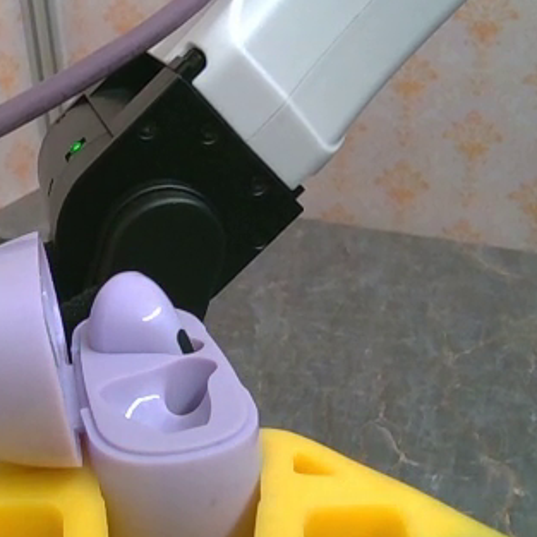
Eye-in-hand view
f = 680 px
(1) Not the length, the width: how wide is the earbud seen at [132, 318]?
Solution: 1.2 cm
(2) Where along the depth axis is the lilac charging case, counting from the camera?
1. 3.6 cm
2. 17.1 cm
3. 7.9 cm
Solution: 3. 7.9 cm
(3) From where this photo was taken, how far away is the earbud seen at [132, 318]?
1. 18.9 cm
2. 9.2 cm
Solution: 2. 9.2 cm
